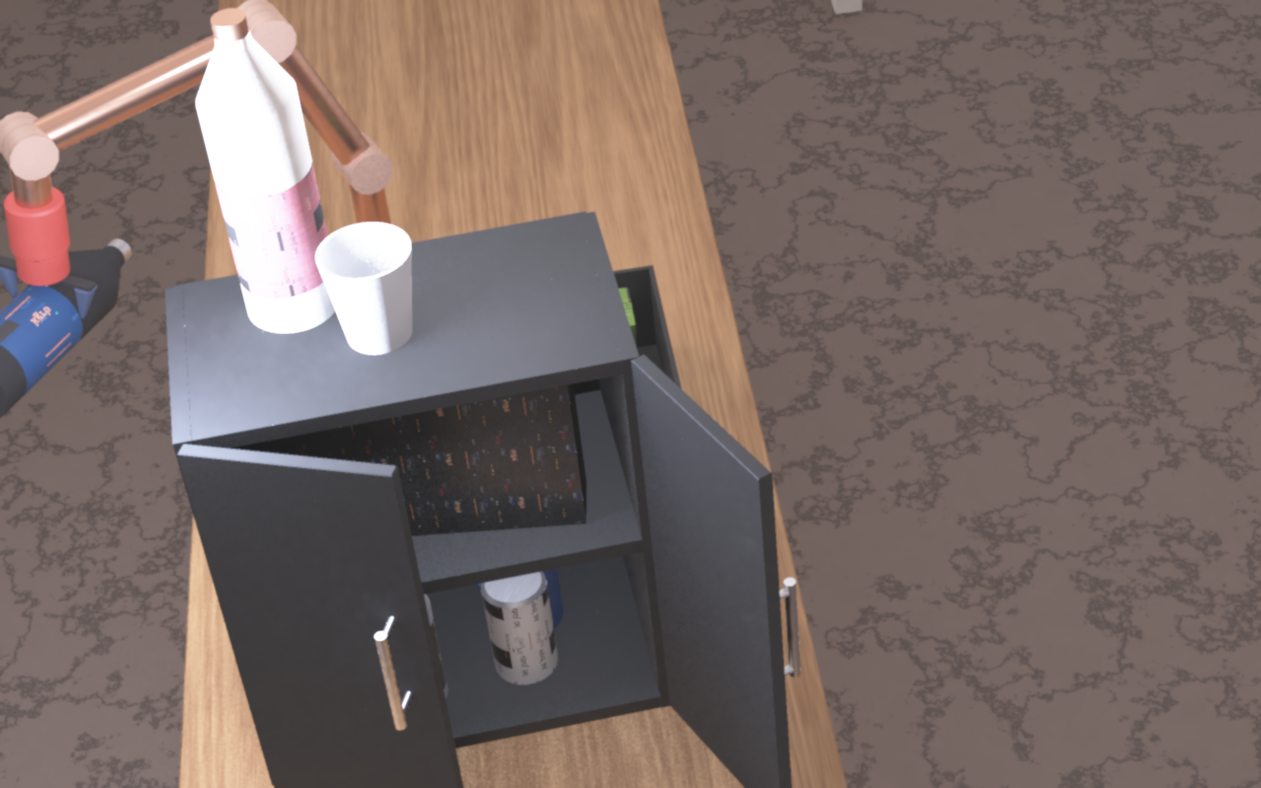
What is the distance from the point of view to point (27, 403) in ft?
12.664

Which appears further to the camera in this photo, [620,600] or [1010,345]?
[1010,345]

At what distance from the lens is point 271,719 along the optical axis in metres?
2.213

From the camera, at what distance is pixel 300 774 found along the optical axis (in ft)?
7.418

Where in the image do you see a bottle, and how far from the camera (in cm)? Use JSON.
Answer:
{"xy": [54, 320], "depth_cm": 263.3}

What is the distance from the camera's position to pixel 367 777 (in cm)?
223.8

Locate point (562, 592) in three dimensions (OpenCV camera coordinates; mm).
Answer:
(-74, 214, 2454)

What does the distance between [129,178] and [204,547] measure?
95.12 inches

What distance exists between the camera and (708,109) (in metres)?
4.358

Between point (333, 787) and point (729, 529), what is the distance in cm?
53.5

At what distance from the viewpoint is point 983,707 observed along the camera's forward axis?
124.69 inches

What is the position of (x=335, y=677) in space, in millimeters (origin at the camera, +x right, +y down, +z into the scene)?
(-278, 267, 2146)

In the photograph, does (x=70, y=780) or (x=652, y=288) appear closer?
(x=652, y=288)

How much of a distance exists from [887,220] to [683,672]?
6.294ft

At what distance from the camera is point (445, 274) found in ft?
7.078

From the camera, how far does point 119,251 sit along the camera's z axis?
2.779 m

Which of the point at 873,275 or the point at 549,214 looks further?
the point at 873,275

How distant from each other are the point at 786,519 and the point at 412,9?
0.960 meters
